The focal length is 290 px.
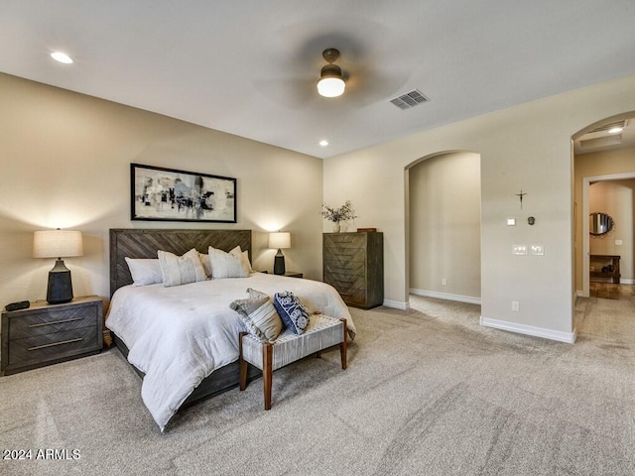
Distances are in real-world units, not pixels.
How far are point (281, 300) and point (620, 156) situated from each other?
272 inches

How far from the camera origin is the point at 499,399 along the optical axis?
2.30 meters

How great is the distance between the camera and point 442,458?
5.58 ft

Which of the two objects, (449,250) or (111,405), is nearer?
(111,405)

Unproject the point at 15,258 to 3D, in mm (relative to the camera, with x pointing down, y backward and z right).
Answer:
(214, -3102, -3179)

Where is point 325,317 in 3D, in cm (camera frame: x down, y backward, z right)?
(78, -289, 8)

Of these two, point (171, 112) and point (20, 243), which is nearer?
point (20, 243)

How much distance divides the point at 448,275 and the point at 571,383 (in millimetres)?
3442

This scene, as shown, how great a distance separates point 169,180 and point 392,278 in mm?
3912

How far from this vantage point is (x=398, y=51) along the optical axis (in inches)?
105

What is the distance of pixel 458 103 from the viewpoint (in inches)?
147

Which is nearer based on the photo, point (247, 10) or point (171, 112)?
point (247, 10)

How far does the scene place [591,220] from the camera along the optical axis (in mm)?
7652

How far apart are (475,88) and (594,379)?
3.10 metres

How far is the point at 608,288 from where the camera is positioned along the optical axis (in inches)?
263

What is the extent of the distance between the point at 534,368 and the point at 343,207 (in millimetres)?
3958

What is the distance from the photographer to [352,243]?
5.22m

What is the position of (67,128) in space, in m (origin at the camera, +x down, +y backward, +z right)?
(-1.26, -3.39, -2.87)

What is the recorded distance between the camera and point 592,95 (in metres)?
3.26

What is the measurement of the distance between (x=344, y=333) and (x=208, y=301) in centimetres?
127

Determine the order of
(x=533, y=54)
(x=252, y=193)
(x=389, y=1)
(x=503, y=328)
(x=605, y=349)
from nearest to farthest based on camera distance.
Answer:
(x=389, y=1)
(x=533, y=54)
(x=605, y=349)
(x=503, y=328)
(x=252, y=193)

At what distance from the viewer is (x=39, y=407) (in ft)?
7.29

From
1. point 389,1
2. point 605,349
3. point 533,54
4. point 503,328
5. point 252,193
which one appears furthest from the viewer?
point 252,193
